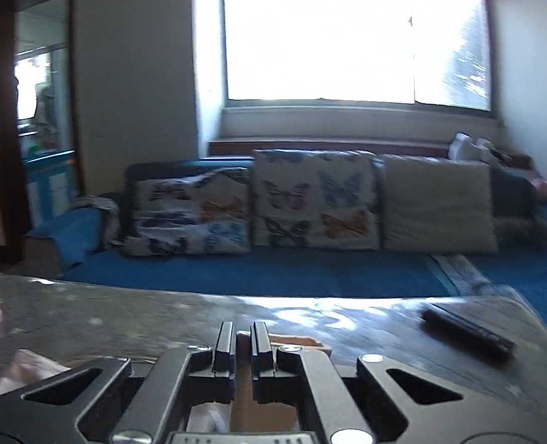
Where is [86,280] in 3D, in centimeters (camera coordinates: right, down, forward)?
(-74.3, 23.1, 135.9)

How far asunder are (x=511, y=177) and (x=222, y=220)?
5.113ft

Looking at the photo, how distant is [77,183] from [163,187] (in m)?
0.738

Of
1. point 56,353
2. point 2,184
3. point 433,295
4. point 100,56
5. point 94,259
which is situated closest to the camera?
point 56,353

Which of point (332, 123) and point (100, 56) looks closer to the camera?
point (100, 56)

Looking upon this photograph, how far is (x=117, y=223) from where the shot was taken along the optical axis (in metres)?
1.753

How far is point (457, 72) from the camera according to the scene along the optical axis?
7.949ft

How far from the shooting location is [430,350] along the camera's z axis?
46.6 centimetres

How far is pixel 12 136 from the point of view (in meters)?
2.254

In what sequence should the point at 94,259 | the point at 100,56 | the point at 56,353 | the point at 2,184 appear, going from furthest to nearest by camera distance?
the point at 2,184 > the point at 100,56 > the point at 94,259 > the point at 56,353

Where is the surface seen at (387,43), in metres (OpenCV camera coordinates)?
(0.843, -1.299, 2.429)

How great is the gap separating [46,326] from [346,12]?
268.9 centimetres

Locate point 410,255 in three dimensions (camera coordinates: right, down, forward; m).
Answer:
(0.629, 0.150, 1.643)

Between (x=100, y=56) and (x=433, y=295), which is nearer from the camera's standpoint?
(x=433, y=295)

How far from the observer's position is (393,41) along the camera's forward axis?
95.15 inches

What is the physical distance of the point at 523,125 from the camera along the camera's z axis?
6.715 ft

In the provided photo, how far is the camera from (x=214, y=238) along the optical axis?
66.31 inches

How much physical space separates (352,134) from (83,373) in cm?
257.6

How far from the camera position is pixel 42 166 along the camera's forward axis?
9.565ft

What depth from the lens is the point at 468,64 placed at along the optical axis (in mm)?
2393

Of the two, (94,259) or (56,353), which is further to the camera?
(94,259)

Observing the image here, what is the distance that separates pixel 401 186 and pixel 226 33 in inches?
67.58

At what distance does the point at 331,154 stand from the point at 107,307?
139.4 cm
